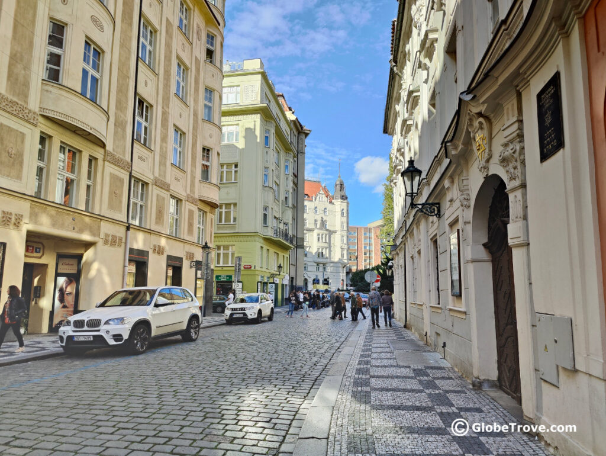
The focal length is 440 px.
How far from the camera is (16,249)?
41.7ft

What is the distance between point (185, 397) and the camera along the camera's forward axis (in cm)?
662

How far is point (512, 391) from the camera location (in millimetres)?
6582

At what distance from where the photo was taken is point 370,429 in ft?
16.8

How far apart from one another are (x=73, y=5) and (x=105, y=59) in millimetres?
2470

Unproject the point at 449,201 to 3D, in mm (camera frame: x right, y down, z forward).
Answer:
(3051, -549, 9227)

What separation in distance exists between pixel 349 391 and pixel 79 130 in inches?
522

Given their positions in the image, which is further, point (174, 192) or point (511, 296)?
point (174, 192)

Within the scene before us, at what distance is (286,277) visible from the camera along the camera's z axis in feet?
166

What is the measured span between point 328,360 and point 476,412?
5.16m

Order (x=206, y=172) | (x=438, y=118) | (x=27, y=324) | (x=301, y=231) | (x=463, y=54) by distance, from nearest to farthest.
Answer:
(x=463, y=54)
(x=438, y=118)
(x=27, y=324)
(x=206, y=172)
(x=301, y=231)

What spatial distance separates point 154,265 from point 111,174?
5.38 m

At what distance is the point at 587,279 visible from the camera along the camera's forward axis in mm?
3838

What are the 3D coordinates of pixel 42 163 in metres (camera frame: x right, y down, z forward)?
(-8.49, -2.09, 14.42)

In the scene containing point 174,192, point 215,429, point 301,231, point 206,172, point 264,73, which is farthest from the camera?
point 301,231

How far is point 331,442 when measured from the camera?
4711 millimetres

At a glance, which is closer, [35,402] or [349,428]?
[349,428]

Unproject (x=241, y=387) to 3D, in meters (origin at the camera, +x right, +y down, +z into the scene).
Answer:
(-1.03, 2.65, 7.40)

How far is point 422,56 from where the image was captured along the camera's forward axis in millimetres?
14117

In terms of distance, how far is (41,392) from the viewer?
22.8 ft

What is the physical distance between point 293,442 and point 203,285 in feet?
76.5

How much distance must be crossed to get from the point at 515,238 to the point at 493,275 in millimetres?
2243

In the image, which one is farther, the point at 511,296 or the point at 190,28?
the point at 190,28
